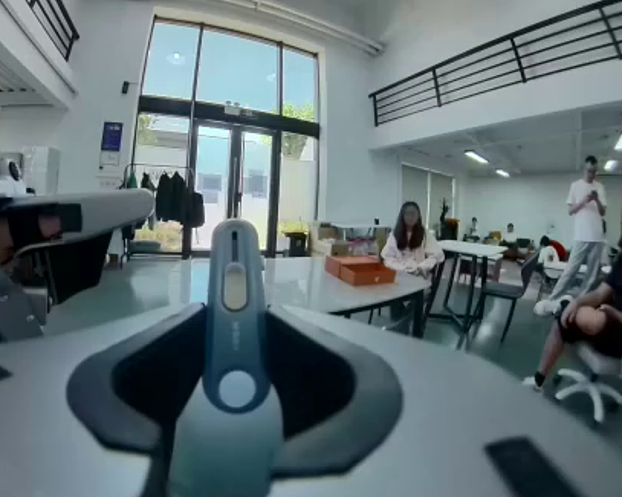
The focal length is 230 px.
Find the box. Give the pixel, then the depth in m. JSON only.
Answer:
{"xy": [359, 268], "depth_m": 1.128}

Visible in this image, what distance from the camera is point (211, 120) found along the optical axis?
3108 millimetres

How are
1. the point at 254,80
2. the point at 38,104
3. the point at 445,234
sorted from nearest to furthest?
the point at 38,104 < the point at 254,80 < the point at 445,234

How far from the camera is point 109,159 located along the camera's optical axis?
220.6 centimetres

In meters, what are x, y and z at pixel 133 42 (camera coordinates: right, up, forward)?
(-2.496, 3.079, 1.889)

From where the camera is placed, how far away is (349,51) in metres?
4.046

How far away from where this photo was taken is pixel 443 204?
248.86 inches

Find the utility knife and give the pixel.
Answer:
(231, 326)

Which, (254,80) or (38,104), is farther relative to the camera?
(254,80)

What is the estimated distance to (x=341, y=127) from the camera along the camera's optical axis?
426.5 centimetres

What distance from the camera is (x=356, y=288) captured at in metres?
1.005

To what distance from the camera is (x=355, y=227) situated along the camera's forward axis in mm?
4452

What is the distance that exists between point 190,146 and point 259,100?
155.4 cm

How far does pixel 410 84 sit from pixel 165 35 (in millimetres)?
4618

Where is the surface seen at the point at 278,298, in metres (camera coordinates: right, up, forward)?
(-0.104, -0.173, 0.797)

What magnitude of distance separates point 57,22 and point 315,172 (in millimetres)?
4976

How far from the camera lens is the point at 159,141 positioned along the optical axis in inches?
109.37

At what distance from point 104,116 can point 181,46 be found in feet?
6.133
